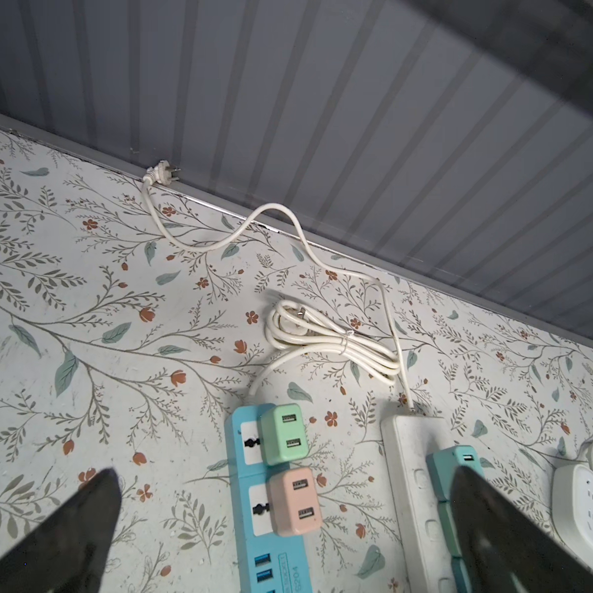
[request] What are the coordinates, in meters, of the pink plug in a camera-centered frame with axes x right, y down, z forward?
[reply] (0.008, 0.147, 0.248)
[request] Measured from the camera, what are the coordinates of the blue power strip along x right, y down, z forward? Please use meters.
[reply] (-0.010, 0.195, 0.266)
